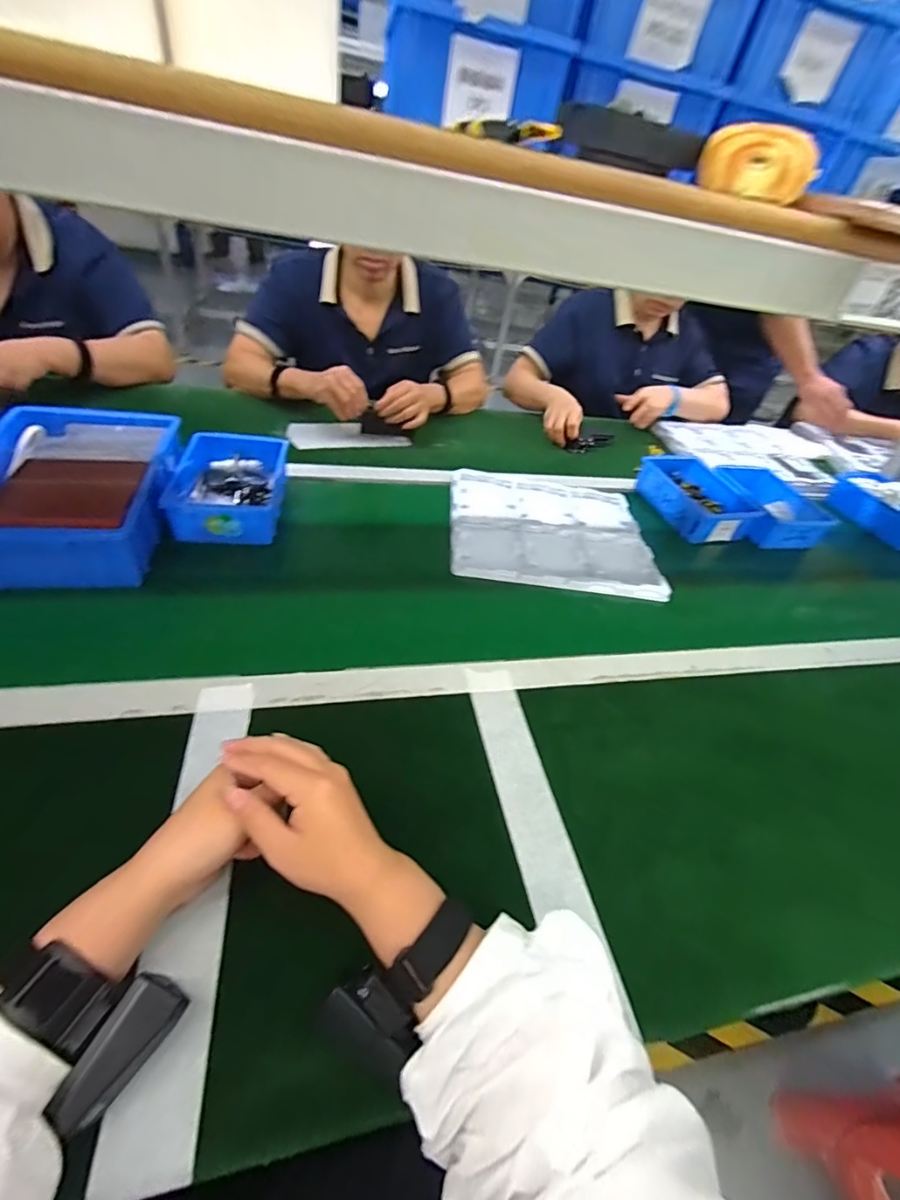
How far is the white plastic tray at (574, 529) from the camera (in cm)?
79.8
